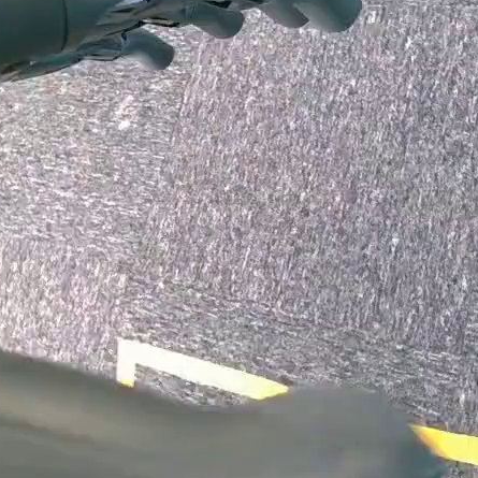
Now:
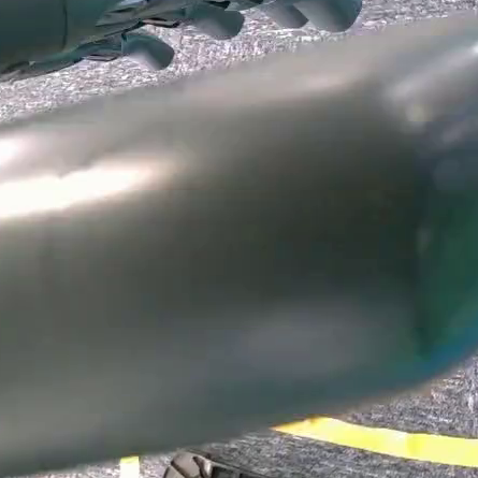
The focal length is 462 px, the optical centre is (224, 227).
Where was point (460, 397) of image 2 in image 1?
[452, 393]
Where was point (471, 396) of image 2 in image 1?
[463, 393]
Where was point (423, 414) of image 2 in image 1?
[414, 404]
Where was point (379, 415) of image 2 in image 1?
hidden
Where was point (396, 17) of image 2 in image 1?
out of view
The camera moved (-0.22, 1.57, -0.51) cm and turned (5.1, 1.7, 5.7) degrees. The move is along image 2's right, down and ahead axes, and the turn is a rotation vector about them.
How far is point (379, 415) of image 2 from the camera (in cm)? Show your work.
In image 1: hidden, so can't triangulate
Depth by eye ≈ 51.4 cm
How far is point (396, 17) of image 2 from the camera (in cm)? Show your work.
In image 1: out of view, so can't triangulate
Depth by eye ≈ 63.5 cm
